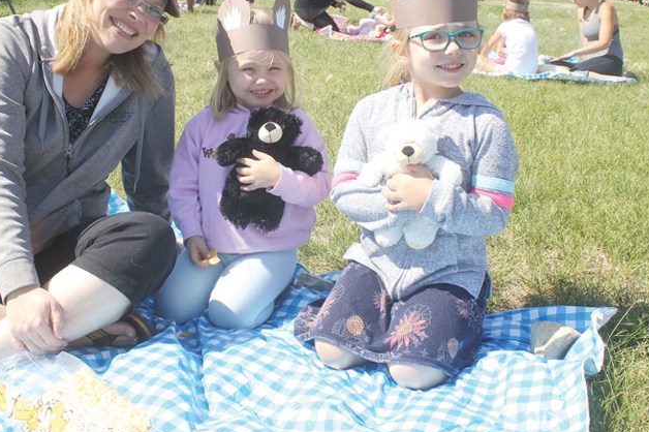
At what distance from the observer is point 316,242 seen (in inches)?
140

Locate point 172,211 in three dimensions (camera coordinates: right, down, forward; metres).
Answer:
(-0.58, -0.02, 2.91)

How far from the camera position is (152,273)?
244 cm

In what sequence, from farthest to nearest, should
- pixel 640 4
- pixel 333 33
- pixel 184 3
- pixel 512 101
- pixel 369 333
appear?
1. pixel 640 4
2. pixel 184 3
3. pixel 333 33
4. pixel 512 101
5. pixel 369 333

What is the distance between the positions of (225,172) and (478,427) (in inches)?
51.8

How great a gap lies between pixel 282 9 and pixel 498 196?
1095 mm

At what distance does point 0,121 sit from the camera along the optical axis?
2322 millimetres

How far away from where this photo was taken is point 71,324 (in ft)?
7.50

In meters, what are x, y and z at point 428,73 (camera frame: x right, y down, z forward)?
(0.34, -0.47, 2.50)

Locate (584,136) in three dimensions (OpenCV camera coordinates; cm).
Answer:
(176, -54, 517)

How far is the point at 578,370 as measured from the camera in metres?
2.34

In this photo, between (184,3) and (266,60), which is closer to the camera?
(266,60)

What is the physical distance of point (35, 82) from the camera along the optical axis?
7.96ft

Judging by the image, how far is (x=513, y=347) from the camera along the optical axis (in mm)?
2662

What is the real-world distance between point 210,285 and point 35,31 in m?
1.08

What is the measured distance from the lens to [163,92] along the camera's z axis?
9.11ft

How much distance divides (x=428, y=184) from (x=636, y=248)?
4.73 feet

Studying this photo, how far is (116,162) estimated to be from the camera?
8.83 ft

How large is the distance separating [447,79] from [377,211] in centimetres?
49

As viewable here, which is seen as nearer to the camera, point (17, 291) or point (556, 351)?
point (17, 291)

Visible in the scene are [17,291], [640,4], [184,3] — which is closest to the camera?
[17,291]

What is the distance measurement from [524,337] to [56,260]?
164 centimetres
